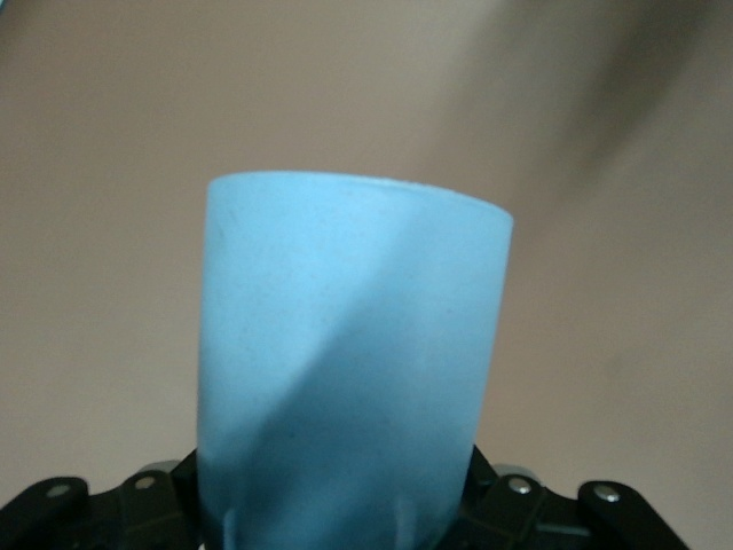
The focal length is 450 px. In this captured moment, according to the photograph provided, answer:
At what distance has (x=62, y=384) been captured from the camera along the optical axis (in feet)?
1.586

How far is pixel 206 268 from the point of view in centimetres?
10.4

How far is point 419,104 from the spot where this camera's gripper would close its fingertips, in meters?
0.339

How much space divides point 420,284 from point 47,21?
504 millimetres

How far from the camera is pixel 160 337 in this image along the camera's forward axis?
468 mm

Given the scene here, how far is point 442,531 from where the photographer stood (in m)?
0.108

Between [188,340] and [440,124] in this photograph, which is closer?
[440,124]

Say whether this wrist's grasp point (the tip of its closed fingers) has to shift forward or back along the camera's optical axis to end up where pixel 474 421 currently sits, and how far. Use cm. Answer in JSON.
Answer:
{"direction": "back", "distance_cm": 4.7}

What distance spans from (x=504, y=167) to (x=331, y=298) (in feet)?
1.230

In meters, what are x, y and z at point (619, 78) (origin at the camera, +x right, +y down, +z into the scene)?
(0.227, -0.183, 0.400)

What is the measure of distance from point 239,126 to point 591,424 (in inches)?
18.56

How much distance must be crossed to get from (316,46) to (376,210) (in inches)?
14.97

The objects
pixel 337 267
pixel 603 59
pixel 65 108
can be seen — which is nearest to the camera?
pixel 337 267

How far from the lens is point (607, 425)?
0.470 meters

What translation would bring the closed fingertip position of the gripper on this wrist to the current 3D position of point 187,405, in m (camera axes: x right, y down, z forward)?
(-0.190, 0.075, 0.319)

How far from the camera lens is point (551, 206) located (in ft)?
1.397

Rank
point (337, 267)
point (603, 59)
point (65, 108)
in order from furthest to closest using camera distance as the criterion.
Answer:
point (65, 108) > point (603, 59) > point (337, 267)

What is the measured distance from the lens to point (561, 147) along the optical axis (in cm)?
41.4

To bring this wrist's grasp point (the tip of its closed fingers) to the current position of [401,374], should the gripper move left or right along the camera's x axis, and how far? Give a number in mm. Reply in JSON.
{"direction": "right", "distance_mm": 17}

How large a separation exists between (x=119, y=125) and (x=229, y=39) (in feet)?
0.443

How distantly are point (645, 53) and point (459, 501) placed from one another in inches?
17.47

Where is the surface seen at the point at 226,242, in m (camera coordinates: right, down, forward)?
(-0.031, -0.008, 0.096)

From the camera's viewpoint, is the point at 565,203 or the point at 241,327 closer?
the point at 241,327

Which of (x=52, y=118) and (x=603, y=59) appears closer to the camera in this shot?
(x=603, y=59)

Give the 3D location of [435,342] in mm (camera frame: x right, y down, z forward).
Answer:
(14, 13, 95)

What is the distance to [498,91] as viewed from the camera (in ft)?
1.333

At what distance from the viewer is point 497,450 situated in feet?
1.574
